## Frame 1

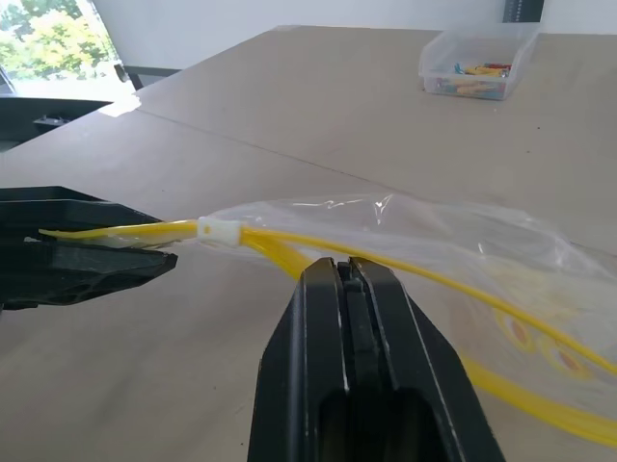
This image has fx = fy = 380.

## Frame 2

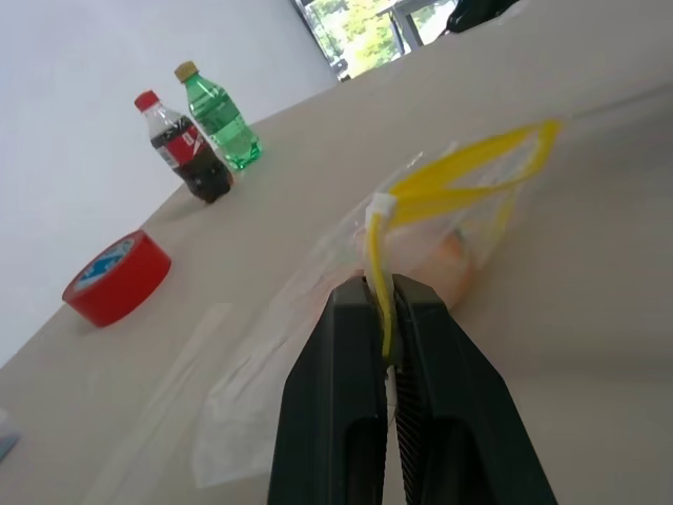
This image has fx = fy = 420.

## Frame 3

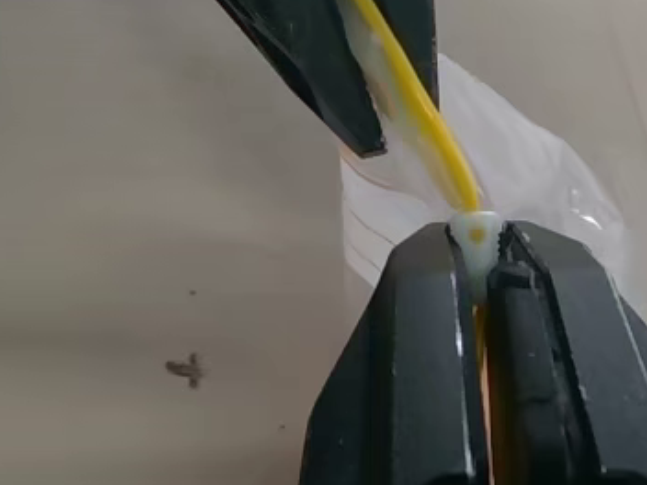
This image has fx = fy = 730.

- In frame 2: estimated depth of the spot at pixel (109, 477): 25 centimeters
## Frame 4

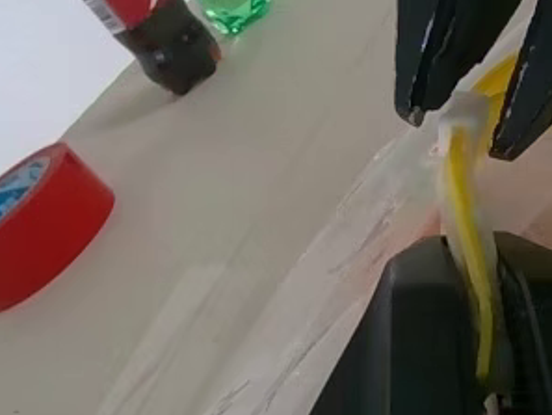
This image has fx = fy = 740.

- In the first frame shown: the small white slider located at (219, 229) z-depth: 12 centimeters
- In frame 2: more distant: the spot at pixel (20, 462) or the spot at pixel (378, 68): The spot at pixel (378, 68)
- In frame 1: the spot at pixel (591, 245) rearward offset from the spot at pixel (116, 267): 10 centimeters
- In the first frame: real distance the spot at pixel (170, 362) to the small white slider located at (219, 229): 13 centimeters
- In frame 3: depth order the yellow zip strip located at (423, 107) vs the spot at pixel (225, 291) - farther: The spot at pixel (225, 291)
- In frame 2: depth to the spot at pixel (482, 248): 21 centimeters
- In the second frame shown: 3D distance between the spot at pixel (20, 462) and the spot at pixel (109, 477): 14 centimeters
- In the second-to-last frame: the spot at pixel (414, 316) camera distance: 7 centimeters
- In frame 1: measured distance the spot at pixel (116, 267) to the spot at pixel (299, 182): 23 centimeters
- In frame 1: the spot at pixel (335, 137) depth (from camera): 40 centimeters
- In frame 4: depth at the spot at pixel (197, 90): 59 centimeters
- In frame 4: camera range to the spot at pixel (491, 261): 8 centimeters
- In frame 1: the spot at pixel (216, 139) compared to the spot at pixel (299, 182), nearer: The spot at pixel (299, 182)
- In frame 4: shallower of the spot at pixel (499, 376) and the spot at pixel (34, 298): The spot at pixel (499, 376)
